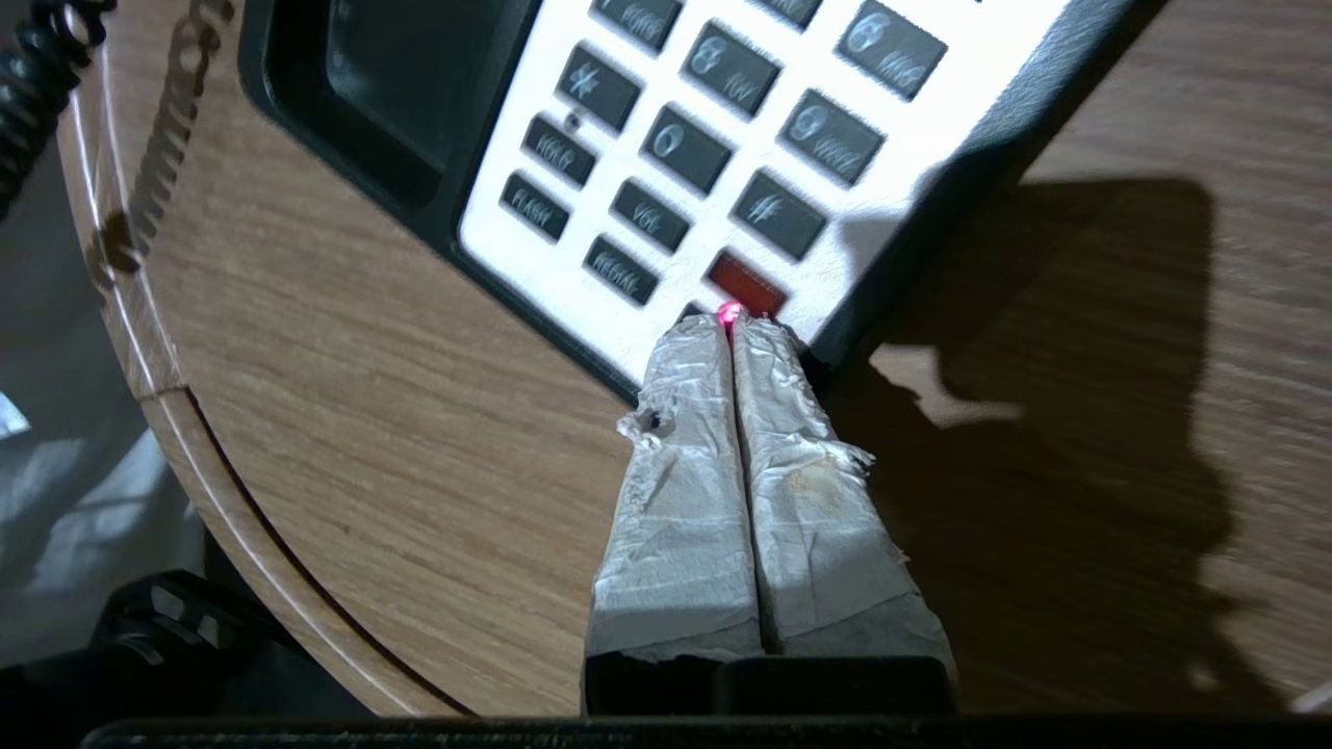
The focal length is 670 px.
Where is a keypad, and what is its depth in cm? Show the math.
Location: (598, 86)
Endpoints: (566, 64), (630, 110)
Apparent span = √((630 − 566)² + (110 − 64)²) = 79 px
True span ≈ 1.3 cm
Distance = focal length × true span ÷ apparent span = 670 × 1.3 ÷ 79 = 11.0 cm
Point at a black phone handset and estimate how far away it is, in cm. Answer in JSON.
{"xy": [62, 32], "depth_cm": 17.8}
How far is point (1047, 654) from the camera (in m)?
0.144
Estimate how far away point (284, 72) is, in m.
0.146
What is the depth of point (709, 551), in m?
0.079
